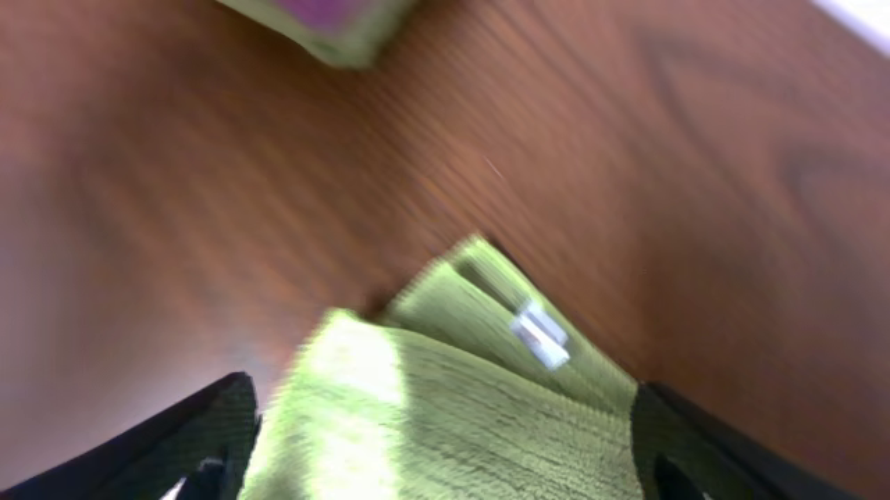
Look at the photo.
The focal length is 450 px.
> Which horizontal and vertical shift centers the end effector on the purple cloth at (326,20) (centimetres)?
4.4 left, then 7.9 up
> Within 2cm, is the end effector aimed at the green cloth at (422,411)?
no
> 3.2cm forward along the gripper axis — would that still leave it short of the green cloth at (422,411)?
yes
> How much more must the gripper move forward for its fingers to be level with the purple cloth at (326,20) (centimetres)? Number only.
11.9
